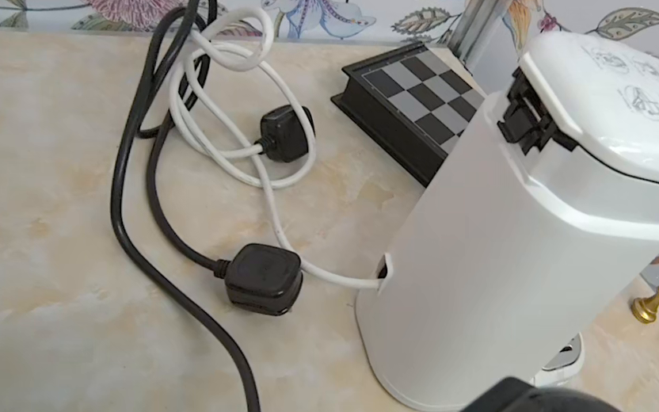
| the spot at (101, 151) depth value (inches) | 17 |
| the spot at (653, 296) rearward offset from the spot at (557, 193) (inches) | 10 |
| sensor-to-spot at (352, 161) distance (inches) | 21 |
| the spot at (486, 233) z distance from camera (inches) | 11 |
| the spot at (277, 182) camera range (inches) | 18 |
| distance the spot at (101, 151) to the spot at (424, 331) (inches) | 10 |
